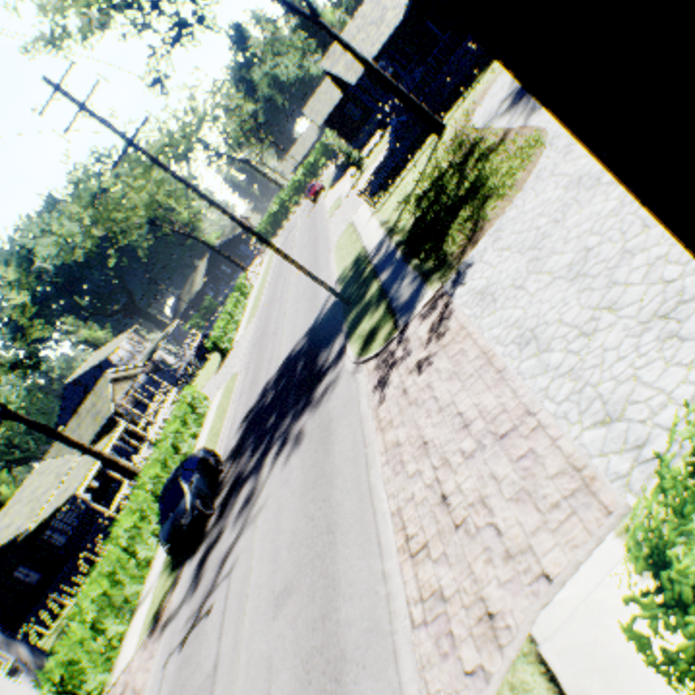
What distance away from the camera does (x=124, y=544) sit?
24756mm

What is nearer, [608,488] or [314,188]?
[608,488]

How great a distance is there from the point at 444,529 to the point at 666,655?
6222 mm

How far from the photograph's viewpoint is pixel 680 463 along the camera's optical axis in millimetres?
6069

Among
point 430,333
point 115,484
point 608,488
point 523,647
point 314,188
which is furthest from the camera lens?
point 314,188

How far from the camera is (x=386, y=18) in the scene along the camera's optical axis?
34.3m

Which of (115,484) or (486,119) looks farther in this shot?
(115,484)

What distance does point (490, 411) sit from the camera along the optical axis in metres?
9.87

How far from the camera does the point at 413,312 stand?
52.9 ft

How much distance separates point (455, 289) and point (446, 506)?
6800mm

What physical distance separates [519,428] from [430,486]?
1938mm

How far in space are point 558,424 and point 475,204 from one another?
35.6 ft

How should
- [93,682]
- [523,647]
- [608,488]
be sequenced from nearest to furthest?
[523,647], [608,488], [93,682]

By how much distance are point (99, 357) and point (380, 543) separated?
7313 cm

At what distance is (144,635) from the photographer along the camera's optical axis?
63.6ft

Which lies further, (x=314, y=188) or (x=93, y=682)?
(x=314, y=188)

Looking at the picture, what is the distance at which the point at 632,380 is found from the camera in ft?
24.4

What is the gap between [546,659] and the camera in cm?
595

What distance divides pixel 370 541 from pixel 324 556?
5.46 feet

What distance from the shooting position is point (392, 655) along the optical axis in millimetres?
8248

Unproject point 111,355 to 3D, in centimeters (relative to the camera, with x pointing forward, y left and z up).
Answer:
(7300, 2660, -93)

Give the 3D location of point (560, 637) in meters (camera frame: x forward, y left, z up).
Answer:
(5.95, -2.12, -2.88)

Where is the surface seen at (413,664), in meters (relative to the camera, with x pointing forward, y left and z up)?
(7.75, -0.85, -4.02)
